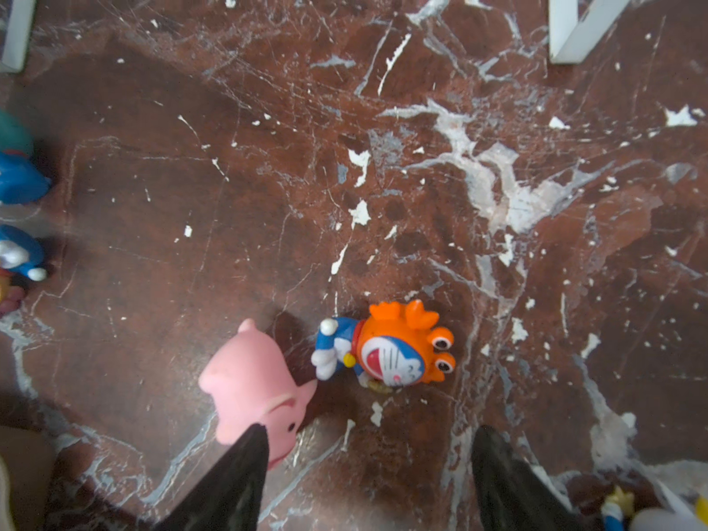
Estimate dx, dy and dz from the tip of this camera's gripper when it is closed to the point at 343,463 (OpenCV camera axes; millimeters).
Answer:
(-7, 26, 31)

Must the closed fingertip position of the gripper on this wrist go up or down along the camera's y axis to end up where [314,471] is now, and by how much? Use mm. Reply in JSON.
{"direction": "down", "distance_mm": 30}

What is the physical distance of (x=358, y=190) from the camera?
0.453 ft

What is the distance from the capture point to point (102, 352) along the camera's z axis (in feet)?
0.479

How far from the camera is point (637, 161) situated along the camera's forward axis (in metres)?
0.123

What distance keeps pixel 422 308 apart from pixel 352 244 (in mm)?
49

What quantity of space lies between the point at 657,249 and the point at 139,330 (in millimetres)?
230

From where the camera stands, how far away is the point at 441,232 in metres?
0.131

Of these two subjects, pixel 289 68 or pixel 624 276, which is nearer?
pixel 624 276

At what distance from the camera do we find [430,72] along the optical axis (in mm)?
140

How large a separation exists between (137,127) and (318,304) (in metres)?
0.127

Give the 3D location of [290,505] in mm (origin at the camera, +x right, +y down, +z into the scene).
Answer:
(-26, 94, 126)

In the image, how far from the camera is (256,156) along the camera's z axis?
5.79 inches

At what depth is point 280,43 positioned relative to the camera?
6.01 inches

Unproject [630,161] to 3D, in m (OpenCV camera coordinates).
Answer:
(0.119, -0.042, 0.123)

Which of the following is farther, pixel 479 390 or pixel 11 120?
pixel 11 120

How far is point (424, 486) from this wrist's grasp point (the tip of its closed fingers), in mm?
49

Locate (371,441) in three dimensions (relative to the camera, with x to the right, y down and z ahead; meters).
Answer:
(0.007, 0.069, 0.125)

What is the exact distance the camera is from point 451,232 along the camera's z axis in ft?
0.427

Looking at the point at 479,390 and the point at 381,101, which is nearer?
the point at 479,390

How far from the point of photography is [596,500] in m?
0.111

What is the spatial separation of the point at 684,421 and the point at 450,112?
0.151 meters

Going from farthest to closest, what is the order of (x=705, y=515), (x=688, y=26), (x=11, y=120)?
(x=11, y=120)
(x=688, y=26)
(x=705, y=515)

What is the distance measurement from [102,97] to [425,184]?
0.567 feet

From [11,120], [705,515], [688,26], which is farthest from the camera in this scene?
[11,120]

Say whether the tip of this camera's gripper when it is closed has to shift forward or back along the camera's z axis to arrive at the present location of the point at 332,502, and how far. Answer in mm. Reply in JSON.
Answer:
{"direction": "forward", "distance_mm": 30}

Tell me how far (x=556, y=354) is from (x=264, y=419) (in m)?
0.115
